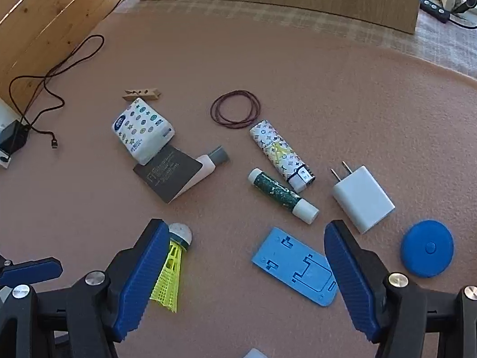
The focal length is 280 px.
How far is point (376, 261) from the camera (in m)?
0.081
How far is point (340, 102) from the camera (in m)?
0.280
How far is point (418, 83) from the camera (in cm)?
26.6
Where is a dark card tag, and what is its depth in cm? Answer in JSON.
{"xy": [171, 169], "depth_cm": 27.1}
